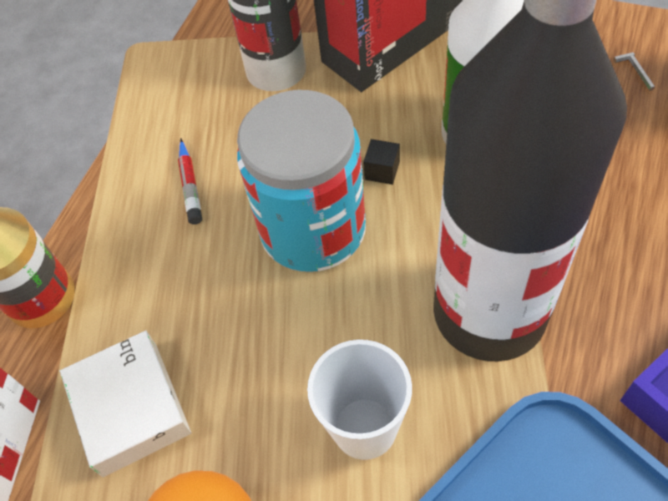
In terms of depth, which comes first from the camera: the cup at <361, 396> or the marker at <189, 186>?
The cup.

In terms of depth, which comes first from the camera: the hex key at <636, 67> or the spot at pixel <320, 113>?
The spot at pixel <320, 113>.

In terms of depth, which comes first from the camera: the spot at pixel <496, 156> or the spot at pixel <351, 358>?
The spot at pixel <496, 156>.

In terms of depth, which comes first from the camera: the spot at pixel <330, 169> or the spot at pixel <60, 306>?
The spot at pixel <330, 169>.

I want to know how far the cup at <361, 396> is from the hex key at <636, 67>.
About 41.1 cm.

What's the z-distance of the spot at pixel <350, 194> from the camera?
About 53.7 cm.

Along the viewing direction, how far away is the box at <123, 404>?
About 52.6 cm.

how far is the marker at <189, 186> from the box at <123, 404> in real life
About 20.4 cm.

